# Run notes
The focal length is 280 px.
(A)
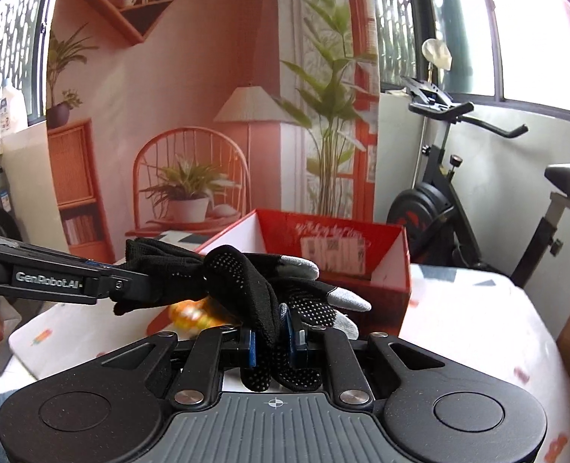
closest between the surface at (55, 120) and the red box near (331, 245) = The red box near (331, 245)
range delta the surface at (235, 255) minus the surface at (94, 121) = -0.664 meters
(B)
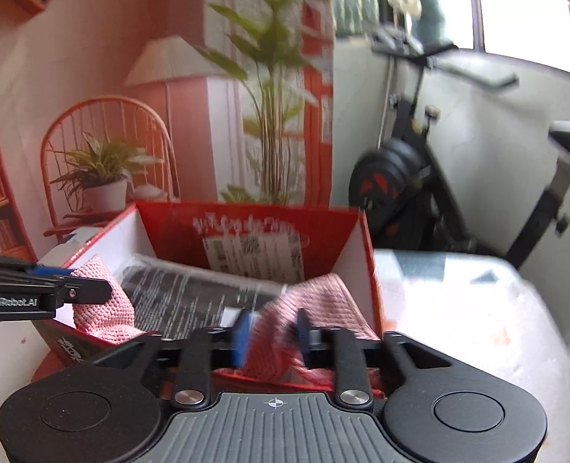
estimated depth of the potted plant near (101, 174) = 0.705 meters
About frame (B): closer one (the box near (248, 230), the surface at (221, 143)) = The box near (248, 230)
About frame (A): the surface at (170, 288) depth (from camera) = 0.166 meters
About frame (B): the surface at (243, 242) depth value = 0.387 meters
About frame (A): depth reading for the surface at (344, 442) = 0.042 meters
